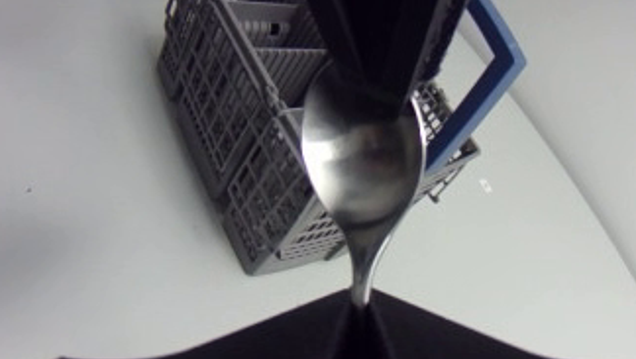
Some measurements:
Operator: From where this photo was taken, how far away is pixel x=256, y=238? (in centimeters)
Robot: 27.8
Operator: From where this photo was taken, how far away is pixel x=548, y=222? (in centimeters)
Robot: 53.9
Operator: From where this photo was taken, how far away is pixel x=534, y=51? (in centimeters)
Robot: 69.5
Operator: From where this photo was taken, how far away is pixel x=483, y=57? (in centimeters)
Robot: 76.3
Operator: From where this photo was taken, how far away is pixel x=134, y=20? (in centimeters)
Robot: 38.7
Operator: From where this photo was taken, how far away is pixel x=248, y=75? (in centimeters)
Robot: 24.6
